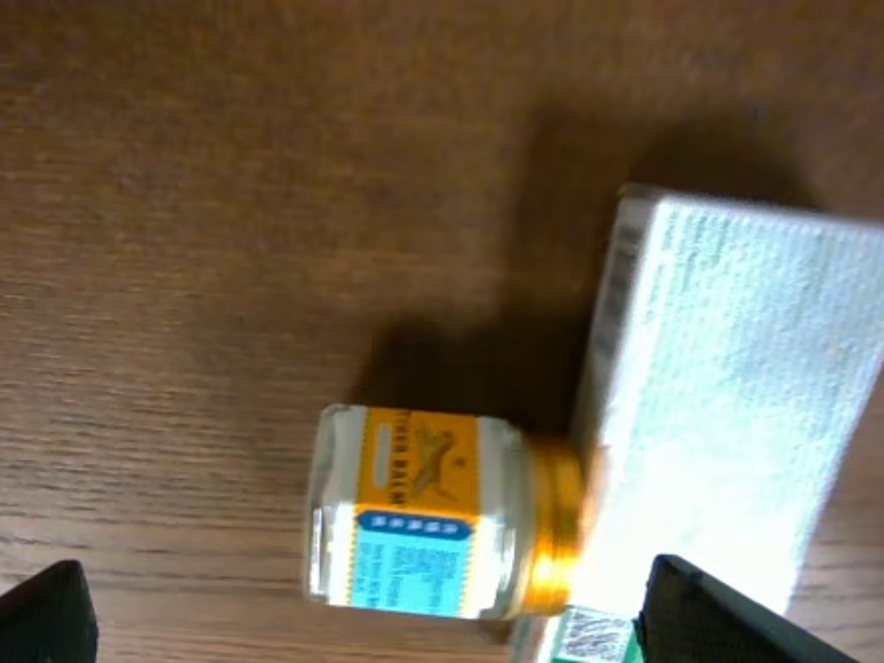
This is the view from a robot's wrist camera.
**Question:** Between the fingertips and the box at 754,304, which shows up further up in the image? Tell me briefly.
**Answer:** The box at 754,304 is further up in the image.

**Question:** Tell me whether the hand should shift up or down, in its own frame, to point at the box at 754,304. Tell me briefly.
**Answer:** You'd move up.

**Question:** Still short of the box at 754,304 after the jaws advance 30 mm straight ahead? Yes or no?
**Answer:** yes

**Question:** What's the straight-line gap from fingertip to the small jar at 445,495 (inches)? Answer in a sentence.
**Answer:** Distance from the claw tips to the small jar at 445,495 is estimated at 1.4 in.

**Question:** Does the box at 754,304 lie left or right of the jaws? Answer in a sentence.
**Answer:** To grasp the box at 754,304, the jaws have to slide right.

